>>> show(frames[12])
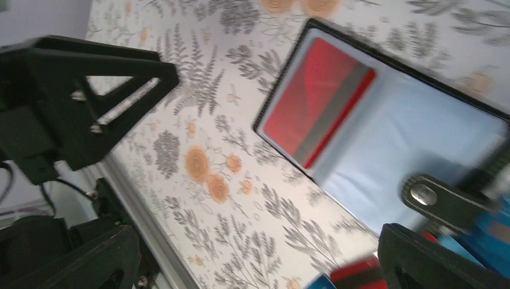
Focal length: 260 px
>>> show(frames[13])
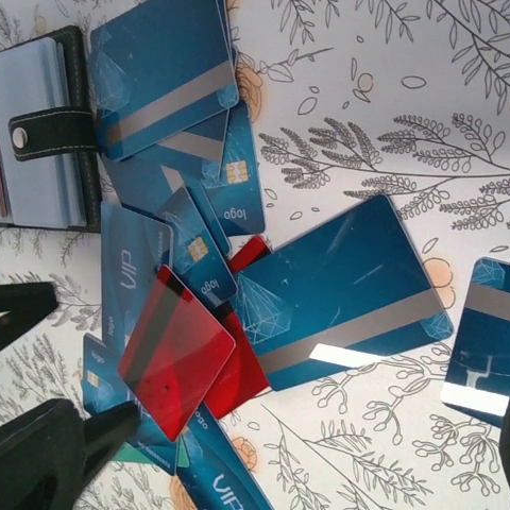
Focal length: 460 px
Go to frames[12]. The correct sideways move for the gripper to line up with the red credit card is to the right.
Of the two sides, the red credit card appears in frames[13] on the left.
